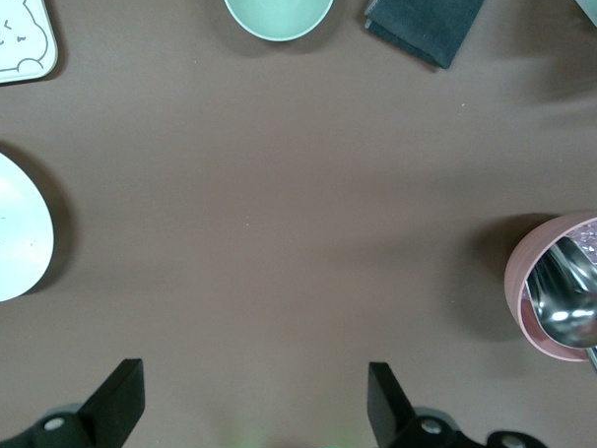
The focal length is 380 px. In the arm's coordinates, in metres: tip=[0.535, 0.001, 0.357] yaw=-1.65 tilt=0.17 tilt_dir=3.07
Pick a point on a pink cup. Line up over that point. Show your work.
Pink cup: at (532, 247)
Spot straight below the gripper: (272, 199)
Error right in the picture ≈ 0.319 m
Error up in the picture ≈ -0.050 m
Picture right, in the arm's axes = (cos(yaw), sin(yaw)) = (cos(-1.65), sin(-1.65)) = (-0.079, -0.997)
Picture up, in the arm's axes = (-sin(yaw), cos(yaw)) = (0.997, -0.079)
Move = error right × picture right + error up × picture up = 0.319 × (-0.079, -0.997) + (-0.050) × (0.997, -0.079) = (-0.075, -0.314) m
Goal = tip + move = (0.535, 0.001) + (-0.075, -0.314) = (0.460, -0.313) m
Distance to move = √((-0.075)² + (-0.314)²) = 0.323 m
Lined up before moving (within 0.02 m)? 0.323 ≥ 0.02, so no
